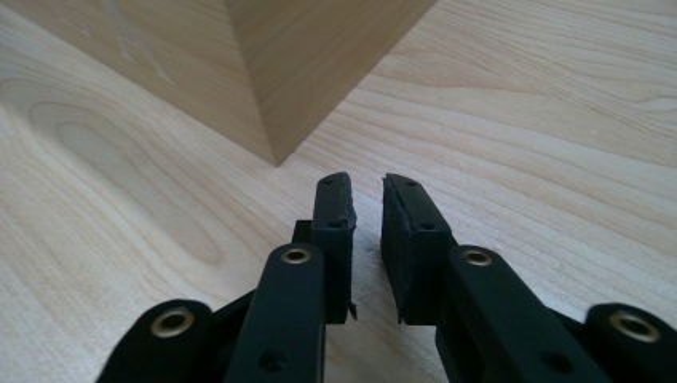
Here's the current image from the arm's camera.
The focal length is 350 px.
**Question:** What is the depth value of the spot at pixel (585, 181) in mm? Answer in a sentence.
**Answer:** It's about 124mm away.

**Question:** Let me know the depth of the spot at pixel (221, 85). Use mm. Tell me briefly.
**Answer:** About 110mm from the camera.

**Question:** Estimate the camera's range to the spot at pixel (50, 125). Use mm. Tell me briefly.
**Answer:** Roughly 151mm.

**Question:** Straight-line distance, the spot at pixel (50, 125) to the spot at pixel (457, 77) in mm? Answer in a sentence.
**Answer:** The distance is about 181mm.

**Question:** depth of the spot at pixel (411, 16)
Use mm. Tell me briefly.
**Answer:** Estimated at 169mm.

